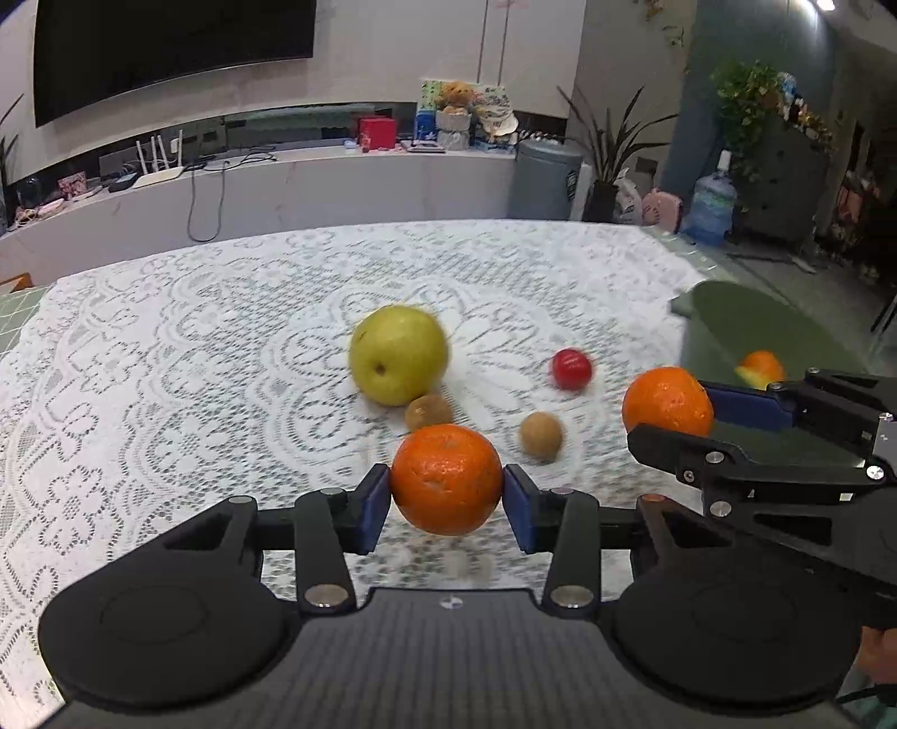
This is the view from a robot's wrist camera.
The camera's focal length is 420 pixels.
### Given the location of the small red fruit at x=572, y=369, what camera-frame translation (left/right, up/down, forward/back) would bring the green bowl at x=724, y=314 to it? Measure in cm. Positive means right and down and forward.
[-15.2, 4.8, -2.4]

### With respect to the small red fruit at x=572, y=369, is the yellow-green pear on the right or the left as seen in the photo?
left

### Is the small red fruit at x=572, y=369 more than 1.7 cm wide?
Yep

